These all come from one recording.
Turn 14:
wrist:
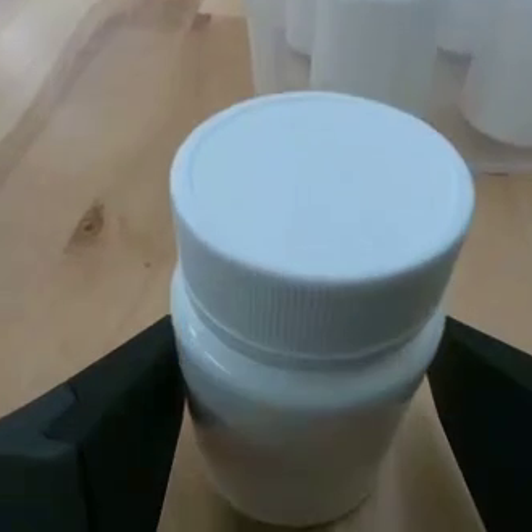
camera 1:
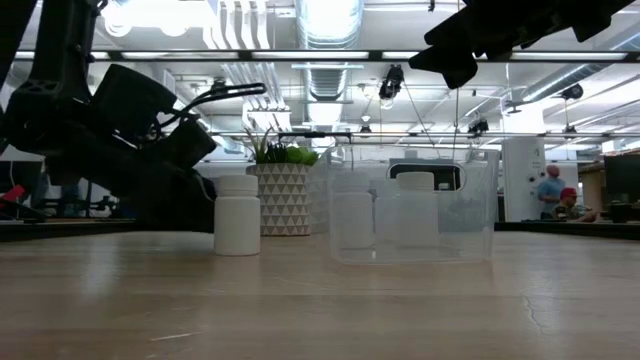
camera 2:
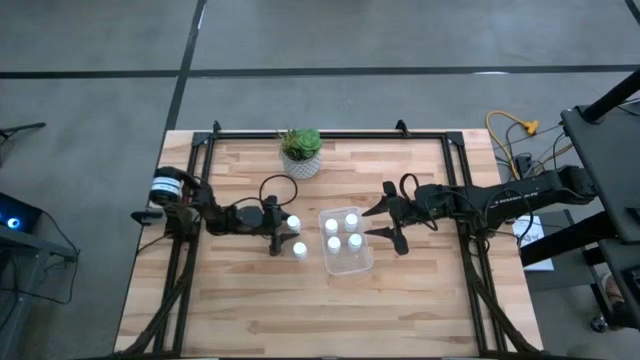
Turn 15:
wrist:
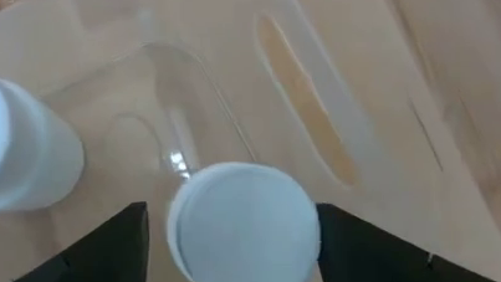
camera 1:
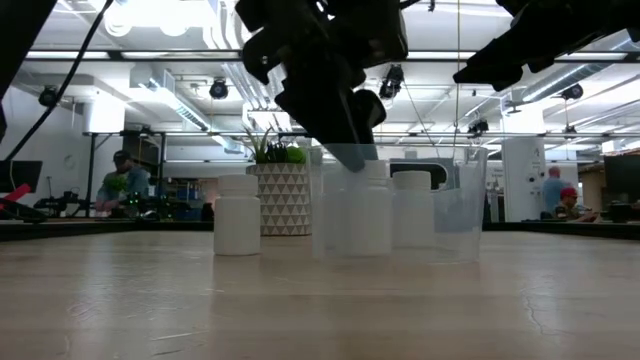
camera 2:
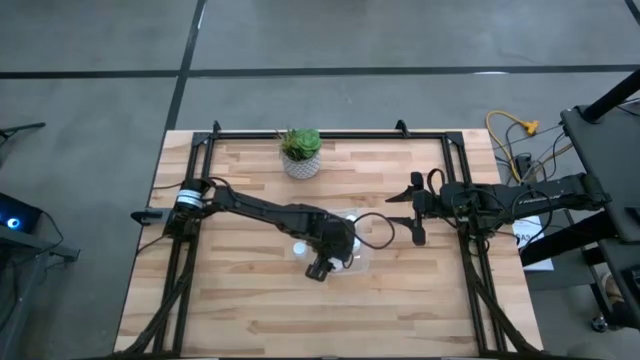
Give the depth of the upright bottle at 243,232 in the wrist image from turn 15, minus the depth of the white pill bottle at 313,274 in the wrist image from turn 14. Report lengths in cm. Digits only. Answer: 3.8
